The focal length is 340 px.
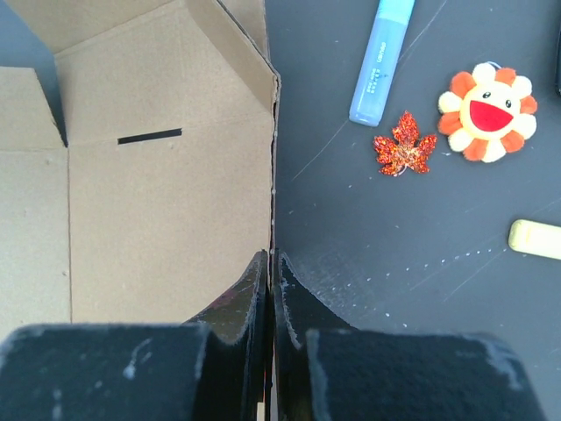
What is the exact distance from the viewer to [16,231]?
22.6 cm

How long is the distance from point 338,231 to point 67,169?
195 millimetres

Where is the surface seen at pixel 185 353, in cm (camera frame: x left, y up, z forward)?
(0.9, -1.3, 3.2)

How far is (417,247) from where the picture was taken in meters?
0.259

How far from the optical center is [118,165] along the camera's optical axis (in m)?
0.218

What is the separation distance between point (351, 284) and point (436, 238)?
7.4 cm

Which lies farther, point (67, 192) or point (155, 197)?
point (67, 192)

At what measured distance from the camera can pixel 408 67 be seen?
0.835ft

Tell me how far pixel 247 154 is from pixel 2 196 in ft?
0.579

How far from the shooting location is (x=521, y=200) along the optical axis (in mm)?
259

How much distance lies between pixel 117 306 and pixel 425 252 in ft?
0.724

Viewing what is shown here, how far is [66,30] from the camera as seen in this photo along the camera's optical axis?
218mm

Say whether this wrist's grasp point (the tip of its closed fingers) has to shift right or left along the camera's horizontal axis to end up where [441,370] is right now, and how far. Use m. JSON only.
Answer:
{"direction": "right", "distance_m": 0.018}

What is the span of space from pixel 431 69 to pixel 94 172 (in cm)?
25.1

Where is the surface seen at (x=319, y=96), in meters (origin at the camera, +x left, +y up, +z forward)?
(-0.029, 0.087, 0.255)

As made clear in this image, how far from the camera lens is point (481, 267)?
0.854 ft

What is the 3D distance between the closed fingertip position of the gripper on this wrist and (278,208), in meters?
0.111

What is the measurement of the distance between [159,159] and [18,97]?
4.02 inches

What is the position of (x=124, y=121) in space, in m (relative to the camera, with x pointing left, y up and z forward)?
(0.098, 0.058, 0.215)

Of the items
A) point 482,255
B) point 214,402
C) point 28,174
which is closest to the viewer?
point 214,402

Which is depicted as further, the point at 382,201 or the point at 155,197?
the point at 382,201

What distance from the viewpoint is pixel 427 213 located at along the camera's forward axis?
0.848 ft

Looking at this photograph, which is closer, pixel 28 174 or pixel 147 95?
pixel 147 95

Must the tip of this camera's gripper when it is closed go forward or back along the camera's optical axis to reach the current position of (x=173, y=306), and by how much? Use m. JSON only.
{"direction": "forward", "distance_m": 0.059}

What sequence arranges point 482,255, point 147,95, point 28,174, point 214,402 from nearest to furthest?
point 214,402 < point 147,95 < point 28,174 < point 482,255

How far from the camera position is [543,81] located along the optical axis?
10.08 inches

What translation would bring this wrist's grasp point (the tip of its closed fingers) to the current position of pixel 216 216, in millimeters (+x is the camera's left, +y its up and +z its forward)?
(32, 19, 43)
